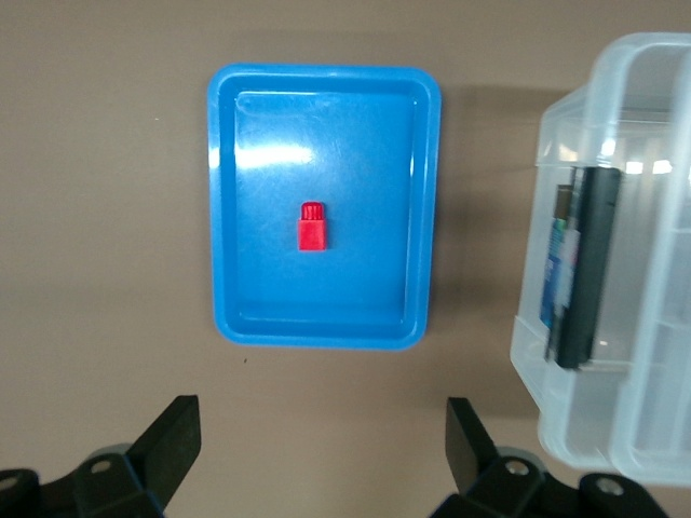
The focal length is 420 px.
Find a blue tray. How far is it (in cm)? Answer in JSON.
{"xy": [220, 215], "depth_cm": 49.9}
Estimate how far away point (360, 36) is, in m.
0.48
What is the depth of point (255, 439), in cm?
58.9
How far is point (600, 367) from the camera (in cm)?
55.2
